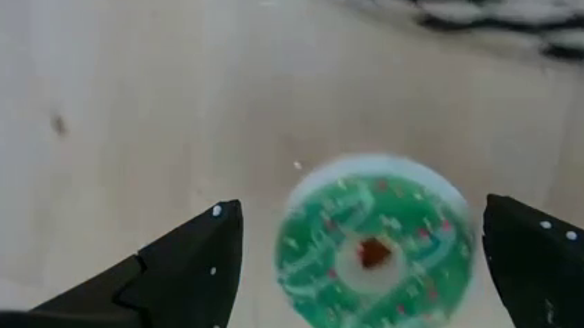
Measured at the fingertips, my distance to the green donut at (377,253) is 0.01 metres.
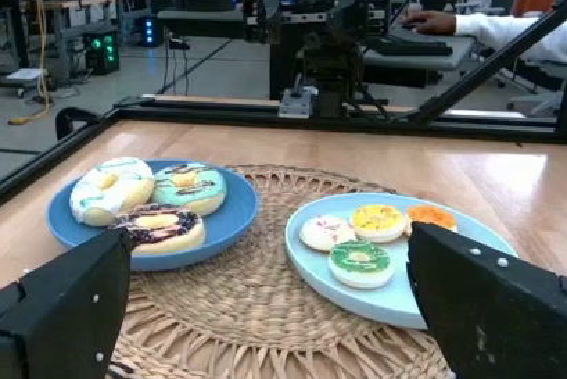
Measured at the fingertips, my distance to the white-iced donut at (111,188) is 0.34 metres.
